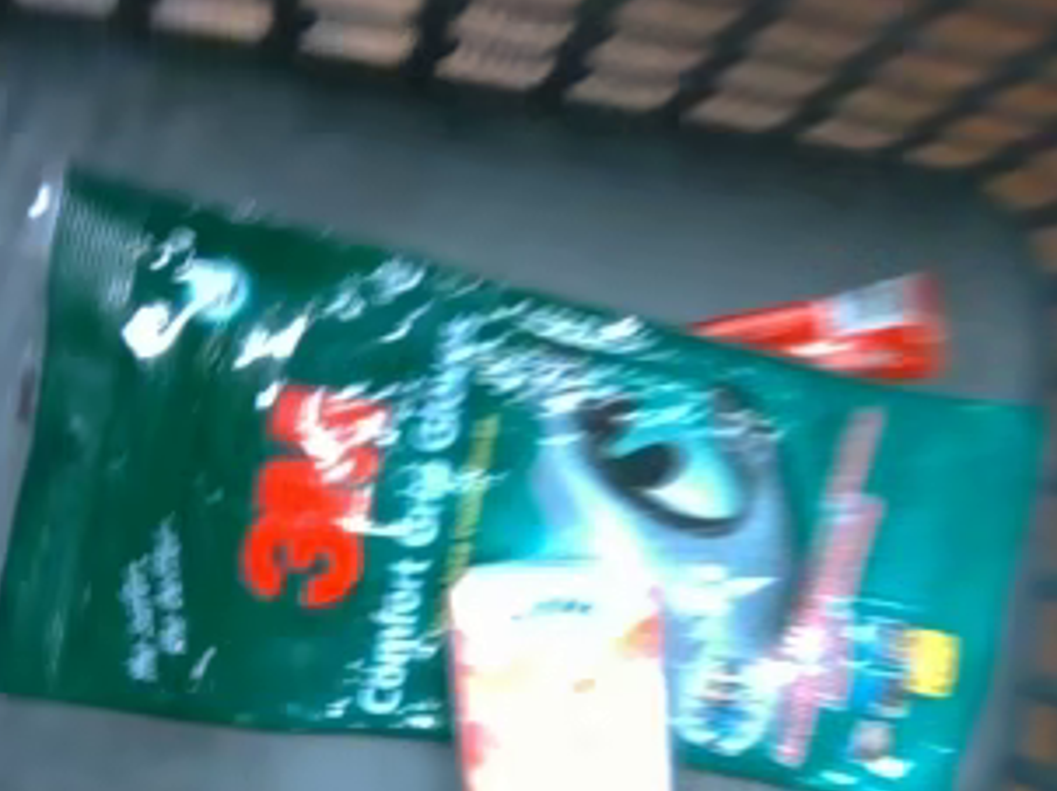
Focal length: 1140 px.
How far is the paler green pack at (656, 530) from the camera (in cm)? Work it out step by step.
True size ≈ 28.9 cm
Endpoints: (36, 432), (1011, 586)
Size in pixels = sqrt((1011 - 36)^2 + (586 - 432)^2) = 987 px
Distance from the camera = focal length * true size / size in pixels = 1140 * 28.9 / 987 = 33.4 cm
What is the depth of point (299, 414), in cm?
30.4
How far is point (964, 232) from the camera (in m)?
0.364
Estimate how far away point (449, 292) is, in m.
0.314
